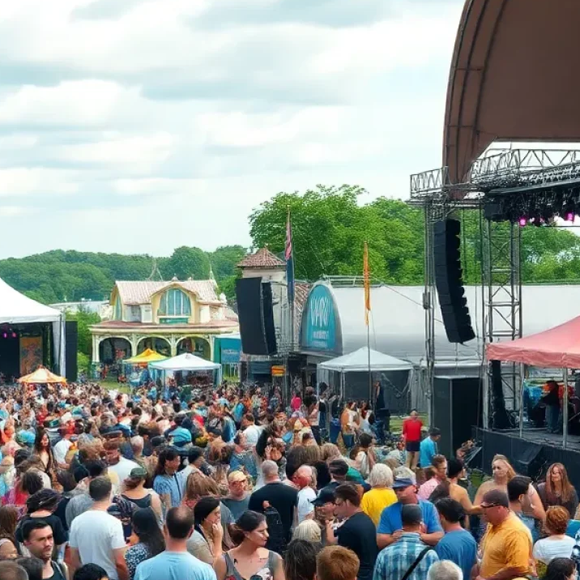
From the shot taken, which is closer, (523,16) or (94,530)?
(94,530)

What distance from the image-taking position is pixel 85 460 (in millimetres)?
10591

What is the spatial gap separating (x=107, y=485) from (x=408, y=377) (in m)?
25.1

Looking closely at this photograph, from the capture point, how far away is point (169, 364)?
116 feet

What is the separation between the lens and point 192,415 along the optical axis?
1722 cm

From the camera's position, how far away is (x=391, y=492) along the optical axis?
8.07 meters

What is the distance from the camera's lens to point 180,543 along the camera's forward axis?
5836 mm

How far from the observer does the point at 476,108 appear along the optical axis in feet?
72.0

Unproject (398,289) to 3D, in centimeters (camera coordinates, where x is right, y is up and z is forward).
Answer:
(319, 1, 3558)

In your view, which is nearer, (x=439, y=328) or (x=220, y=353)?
(x=439, y=328)

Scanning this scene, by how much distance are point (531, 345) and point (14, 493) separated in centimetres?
919

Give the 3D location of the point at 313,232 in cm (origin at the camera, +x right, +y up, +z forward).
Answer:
(157, 374, 7902)

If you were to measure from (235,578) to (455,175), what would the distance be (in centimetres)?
1688

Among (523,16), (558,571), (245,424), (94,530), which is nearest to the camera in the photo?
(558,571)

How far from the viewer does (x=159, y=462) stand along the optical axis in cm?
941

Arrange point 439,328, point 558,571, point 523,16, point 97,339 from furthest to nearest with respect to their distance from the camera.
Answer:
1. point 97,339
2. point 439,328
3. point 523,16
4. point 558,571

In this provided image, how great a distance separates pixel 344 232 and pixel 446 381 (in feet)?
189

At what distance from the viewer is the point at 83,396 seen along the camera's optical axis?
28.5m

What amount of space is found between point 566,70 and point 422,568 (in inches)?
660

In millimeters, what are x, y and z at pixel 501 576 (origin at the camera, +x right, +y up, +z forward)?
(1099, -1492, 6248)

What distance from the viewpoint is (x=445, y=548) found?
6541 mm

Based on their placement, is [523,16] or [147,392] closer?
[523,16]

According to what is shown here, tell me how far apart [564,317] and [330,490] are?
27989 mm
